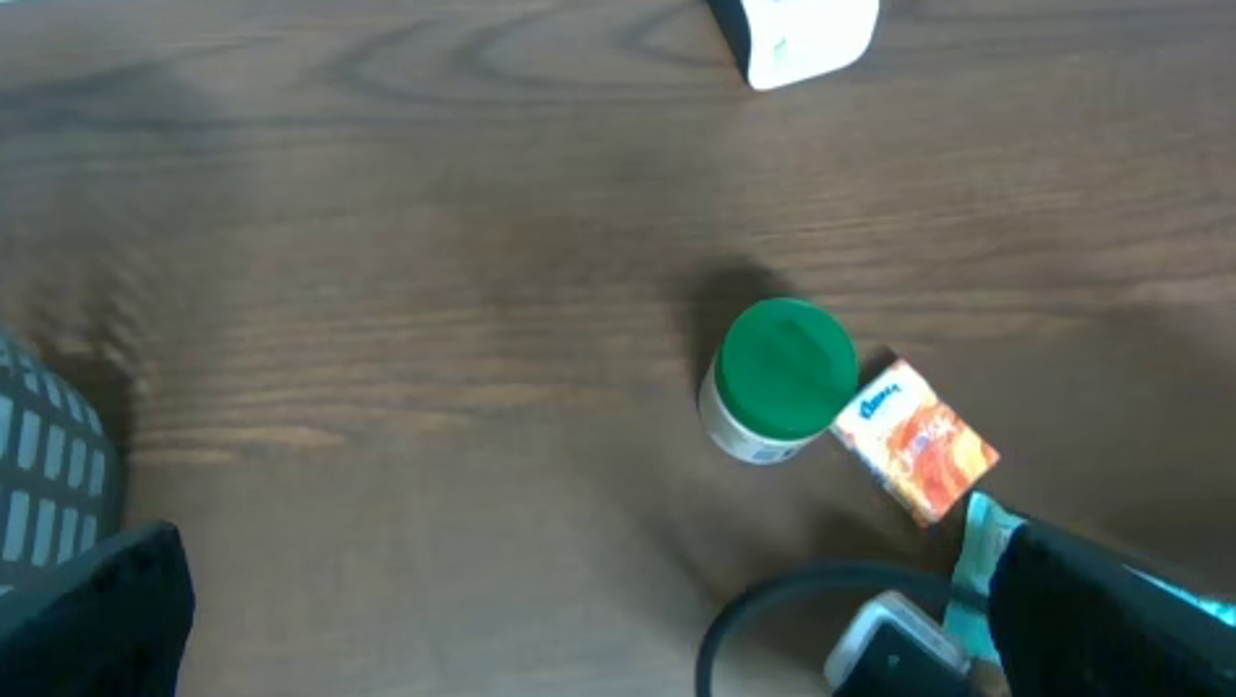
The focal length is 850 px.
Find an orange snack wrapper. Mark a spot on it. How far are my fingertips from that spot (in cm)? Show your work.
Where the fingertips would meet: at (576, 570), depth ≈ 9.5 cm
Orange snack wrapper: at (906, 434), depth ≈ 44.8 cm
Ahead = object depth - fingertip depth = 44.8 - 9.5 = 35.3 cm
Right of the fingertips ≈ 17.1 cm
Down from the fingertips ≈ 5.3 cm
Straight-line distance = √(ahead² + right² + down²) = √(35.3² + 17.1² + 5.3²) = 39.6 cm
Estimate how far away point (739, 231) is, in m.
0.529
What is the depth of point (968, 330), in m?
0.504
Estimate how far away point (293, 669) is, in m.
0.428
